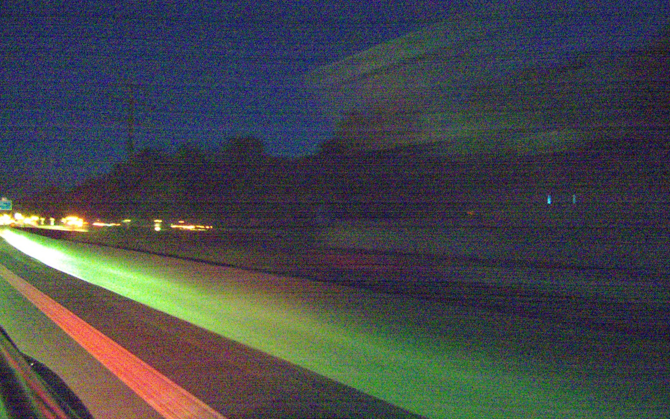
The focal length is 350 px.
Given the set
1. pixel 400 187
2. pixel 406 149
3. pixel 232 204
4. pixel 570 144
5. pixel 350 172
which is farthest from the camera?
pixel 232 204

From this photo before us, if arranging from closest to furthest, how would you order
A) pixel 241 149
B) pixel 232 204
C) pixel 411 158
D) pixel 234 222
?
pixel 411 158
pixel 234 222
pixel 232 204
pixel 241 149

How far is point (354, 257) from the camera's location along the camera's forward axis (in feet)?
50.1

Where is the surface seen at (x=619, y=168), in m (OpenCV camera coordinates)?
(15.60, -2.08, 18.71)

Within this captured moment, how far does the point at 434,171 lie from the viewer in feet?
93.2

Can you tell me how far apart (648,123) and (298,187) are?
29.0 meters

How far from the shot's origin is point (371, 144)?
39.9m

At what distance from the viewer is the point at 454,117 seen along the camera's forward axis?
150 inches

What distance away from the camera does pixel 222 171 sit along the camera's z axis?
5594 centimetres

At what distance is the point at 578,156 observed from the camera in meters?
23.1

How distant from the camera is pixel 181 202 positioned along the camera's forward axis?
5205 cm

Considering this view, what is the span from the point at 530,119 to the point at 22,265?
46.8 ft

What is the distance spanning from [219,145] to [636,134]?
54397mm

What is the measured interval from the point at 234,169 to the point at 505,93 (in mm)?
50414

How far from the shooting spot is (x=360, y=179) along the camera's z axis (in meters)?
33.1

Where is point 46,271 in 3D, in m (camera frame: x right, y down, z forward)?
(-7.79, 1.68, 9.59)

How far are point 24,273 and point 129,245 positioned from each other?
14.0ft

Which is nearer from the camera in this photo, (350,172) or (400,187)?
(400,187)

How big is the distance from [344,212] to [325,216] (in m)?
1.88

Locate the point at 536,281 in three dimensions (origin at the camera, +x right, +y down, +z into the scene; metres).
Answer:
(1.63, 0.56, 2.75)

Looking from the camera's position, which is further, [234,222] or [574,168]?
[234,222]

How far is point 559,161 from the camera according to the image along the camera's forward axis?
22966 mm

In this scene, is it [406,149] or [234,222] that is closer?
[406,149]
